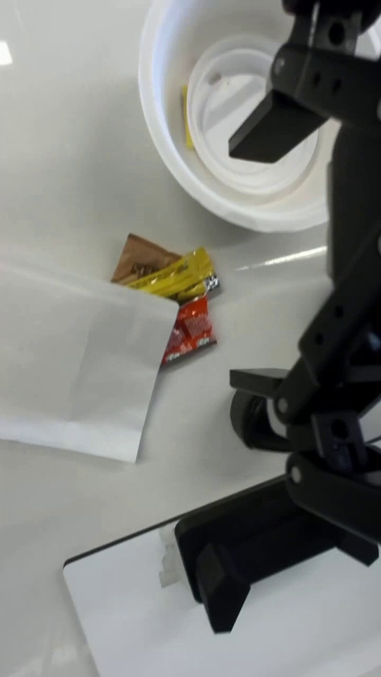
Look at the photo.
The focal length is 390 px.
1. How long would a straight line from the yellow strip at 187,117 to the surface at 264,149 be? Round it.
12 centimeters.
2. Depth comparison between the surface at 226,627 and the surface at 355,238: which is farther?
The surface at 226,627.
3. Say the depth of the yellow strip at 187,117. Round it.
25 centimeters.
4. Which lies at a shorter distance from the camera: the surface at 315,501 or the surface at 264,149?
The surface at 315,501.
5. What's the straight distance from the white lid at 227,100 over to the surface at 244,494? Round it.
28 centimeters.
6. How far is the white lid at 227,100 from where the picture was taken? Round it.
26 centimeters.
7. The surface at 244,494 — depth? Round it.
29 centimeters.
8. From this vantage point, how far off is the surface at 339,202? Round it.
9 centimeters.
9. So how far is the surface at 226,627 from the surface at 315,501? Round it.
20 centimeters.
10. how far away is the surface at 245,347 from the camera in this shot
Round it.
29 centimeters.
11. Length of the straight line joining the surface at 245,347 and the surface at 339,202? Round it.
20 centimeters.
